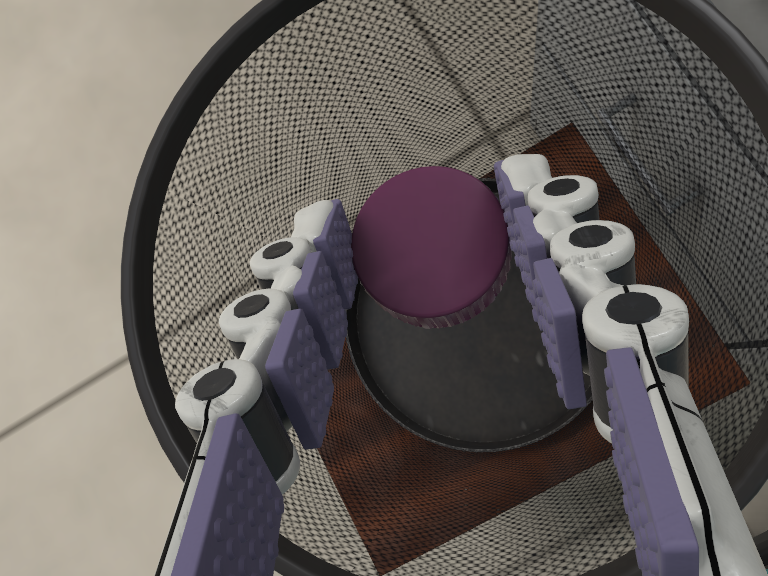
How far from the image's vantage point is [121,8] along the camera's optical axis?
115.7 cm

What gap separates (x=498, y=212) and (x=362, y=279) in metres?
0.041

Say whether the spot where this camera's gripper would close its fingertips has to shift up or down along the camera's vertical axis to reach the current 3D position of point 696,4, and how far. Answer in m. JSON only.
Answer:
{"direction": "up", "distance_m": 0.089}

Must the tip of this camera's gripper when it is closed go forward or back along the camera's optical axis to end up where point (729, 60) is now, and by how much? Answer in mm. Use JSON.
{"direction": "forward", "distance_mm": 57}

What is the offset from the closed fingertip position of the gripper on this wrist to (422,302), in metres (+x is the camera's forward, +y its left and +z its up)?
(0.007, 0.000, -0.014)

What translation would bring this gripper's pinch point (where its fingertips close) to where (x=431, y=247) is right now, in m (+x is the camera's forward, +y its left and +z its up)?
(0.010, -0.003, 0.001)

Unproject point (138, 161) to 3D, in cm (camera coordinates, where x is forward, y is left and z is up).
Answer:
(110.6, 46.1, 23.7)

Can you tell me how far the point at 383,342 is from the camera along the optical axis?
1.660ft

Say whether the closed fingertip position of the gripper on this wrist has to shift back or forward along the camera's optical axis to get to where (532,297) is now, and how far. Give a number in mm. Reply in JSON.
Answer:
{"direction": "back", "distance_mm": 25}

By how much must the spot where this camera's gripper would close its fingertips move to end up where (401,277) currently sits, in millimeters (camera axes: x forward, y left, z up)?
(10, 6, -7)

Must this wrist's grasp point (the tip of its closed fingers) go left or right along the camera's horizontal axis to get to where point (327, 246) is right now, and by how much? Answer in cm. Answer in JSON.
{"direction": "left", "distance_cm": 2.4}

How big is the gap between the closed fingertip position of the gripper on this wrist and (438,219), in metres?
0.015

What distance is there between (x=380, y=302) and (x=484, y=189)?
0.042 m

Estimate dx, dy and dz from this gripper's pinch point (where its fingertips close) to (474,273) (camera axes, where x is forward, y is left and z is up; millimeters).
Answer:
(6, -13, -6)

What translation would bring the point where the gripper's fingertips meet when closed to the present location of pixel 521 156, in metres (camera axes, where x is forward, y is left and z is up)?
(0.002, -0.025, 0.024)

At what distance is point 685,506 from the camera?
6.2cm

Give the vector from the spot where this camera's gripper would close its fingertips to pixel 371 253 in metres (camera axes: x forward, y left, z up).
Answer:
(0.014, 0.014, 0.000)

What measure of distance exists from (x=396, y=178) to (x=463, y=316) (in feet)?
0.142

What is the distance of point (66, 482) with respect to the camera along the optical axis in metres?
1.055

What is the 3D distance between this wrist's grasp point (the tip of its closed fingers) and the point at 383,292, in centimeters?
1.8
